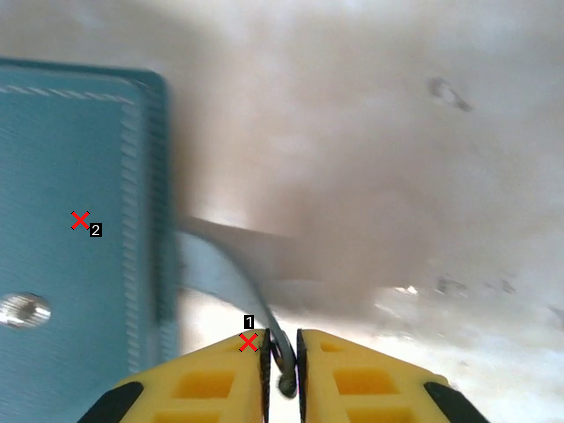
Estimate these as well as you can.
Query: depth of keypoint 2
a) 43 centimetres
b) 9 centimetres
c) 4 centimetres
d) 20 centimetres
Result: b
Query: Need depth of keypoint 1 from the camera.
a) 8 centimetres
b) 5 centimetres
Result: a
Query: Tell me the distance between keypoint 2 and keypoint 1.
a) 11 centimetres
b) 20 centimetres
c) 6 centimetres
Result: c
